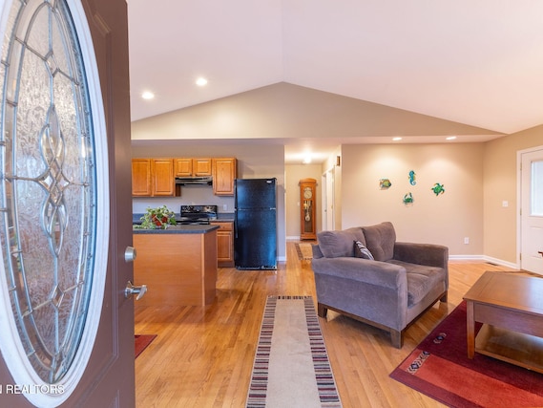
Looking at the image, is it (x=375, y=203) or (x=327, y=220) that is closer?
(x=375, y=203)

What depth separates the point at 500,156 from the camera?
14.5 feet

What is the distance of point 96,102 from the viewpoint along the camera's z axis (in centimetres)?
69

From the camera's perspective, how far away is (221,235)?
471 cm

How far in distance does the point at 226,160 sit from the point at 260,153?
26.8 inches

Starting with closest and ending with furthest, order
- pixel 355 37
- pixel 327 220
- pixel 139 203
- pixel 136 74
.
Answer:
pixel 355 37
pixel 136 74
pixel 139 203
pixel 327 220

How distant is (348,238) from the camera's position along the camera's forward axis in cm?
265

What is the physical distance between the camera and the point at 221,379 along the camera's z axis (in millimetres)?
1825

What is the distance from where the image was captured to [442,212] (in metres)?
4.84

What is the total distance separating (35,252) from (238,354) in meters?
1.95

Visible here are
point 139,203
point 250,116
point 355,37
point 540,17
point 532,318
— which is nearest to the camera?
point 532,318

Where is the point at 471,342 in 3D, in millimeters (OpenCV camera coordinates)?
(1497, 1031, 1852)

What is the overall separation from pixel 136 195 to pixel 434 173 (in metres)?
5.67

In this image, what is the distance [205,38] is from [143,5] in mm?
707

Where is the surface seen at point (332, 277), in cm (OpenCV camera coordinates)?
(60, 71, 249)

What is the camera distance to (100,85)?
713 mm

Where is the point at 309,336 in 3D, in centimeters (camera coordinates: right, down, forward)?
(35, 119, 231)

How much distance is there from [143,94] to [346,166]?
3.64 metres

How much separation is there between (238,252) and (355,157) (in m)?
2.88

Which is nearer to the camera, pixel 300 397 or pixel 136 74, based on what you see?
pixel 300 397

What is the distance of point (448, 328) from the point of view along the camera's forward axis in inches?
91.8

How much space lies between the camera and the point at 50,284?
1.80ft

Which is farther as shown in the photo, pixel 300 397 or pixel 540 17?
pixel 540 17
